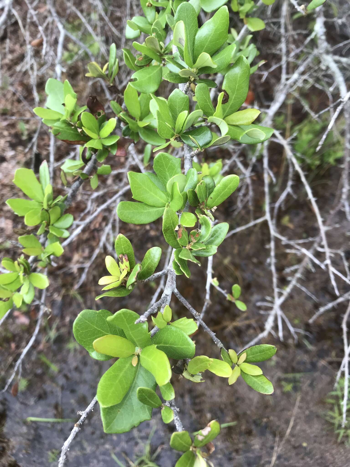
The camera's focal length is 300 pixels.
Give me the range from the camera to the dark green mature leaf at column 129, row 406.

18.7 cm

